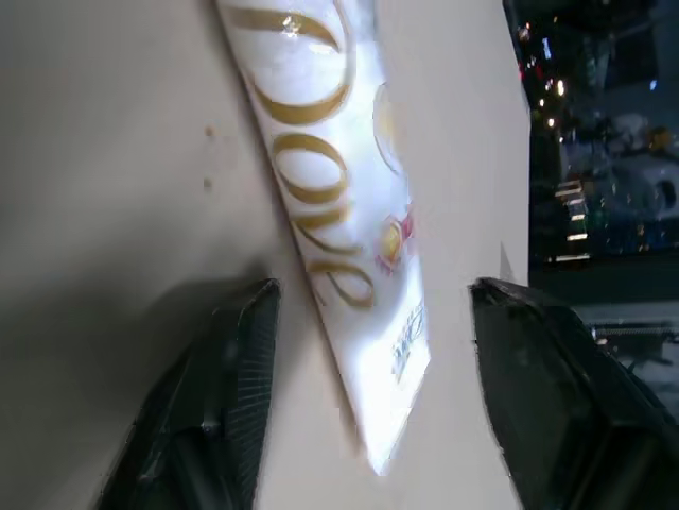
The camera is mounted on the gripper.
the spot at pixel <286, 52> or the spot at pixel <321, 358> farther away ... the spot at pixel <321, 358>
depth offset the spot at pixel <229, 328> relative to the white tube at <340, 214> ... -2.7 cm
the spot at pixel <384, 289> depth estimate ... 11.6 cm
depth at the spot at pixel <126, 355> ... 7.2 cm
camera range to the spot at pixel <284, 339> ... 10.8 cm
